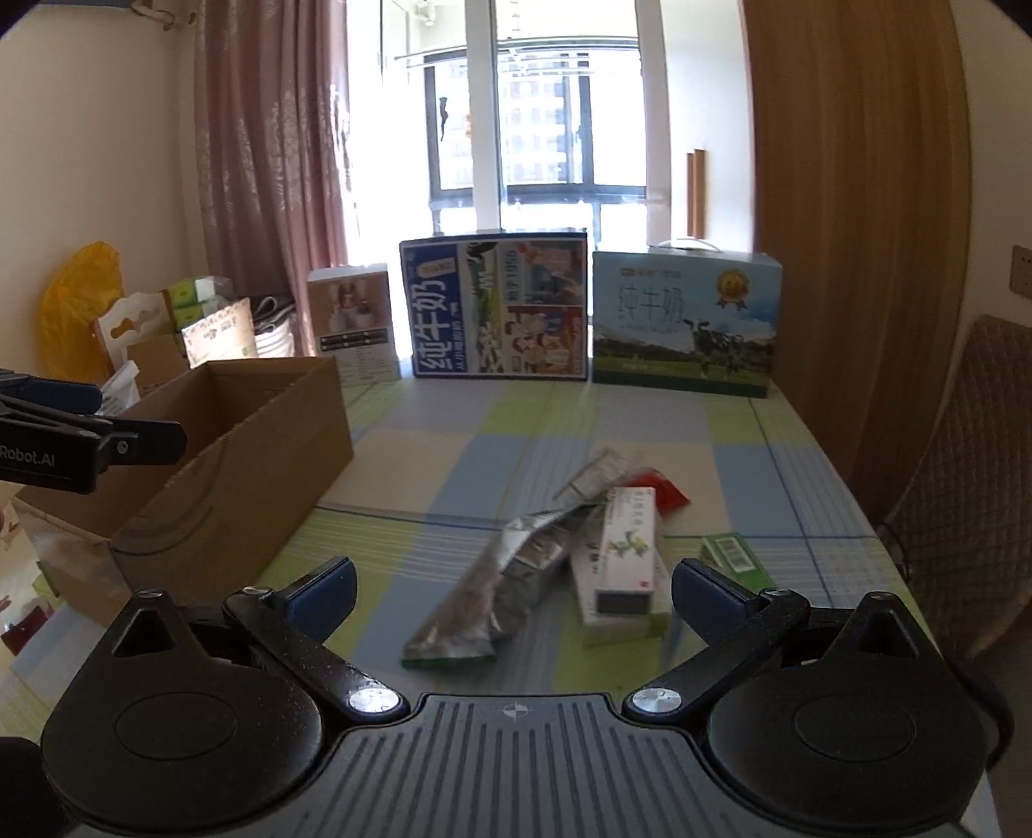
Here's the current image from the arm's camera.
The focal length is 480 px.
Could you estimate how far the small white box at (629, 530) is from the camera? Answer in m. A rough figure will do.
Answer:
0.35 m, roughly.
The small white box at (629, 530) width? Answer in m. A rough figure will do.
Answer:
Probably around 0.04 m.
